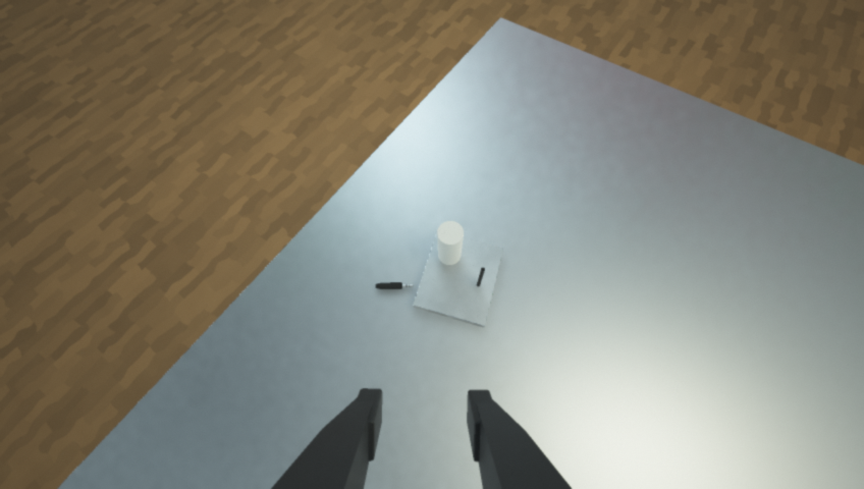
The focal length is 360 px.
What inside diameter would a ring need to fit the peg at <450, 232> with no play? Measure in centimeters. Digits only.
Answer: 2.9
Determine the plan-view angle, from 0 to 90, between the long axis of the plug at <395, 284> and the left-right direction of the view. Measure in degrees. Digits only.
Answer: 0
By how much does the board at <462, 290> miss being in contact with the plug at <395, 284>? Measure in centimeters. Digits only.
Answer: 0.8
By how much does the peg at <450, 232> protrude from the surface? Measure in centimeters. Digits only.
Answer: 6.1
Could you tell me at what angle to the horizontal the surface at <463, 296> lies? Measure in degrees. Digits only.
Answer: 0
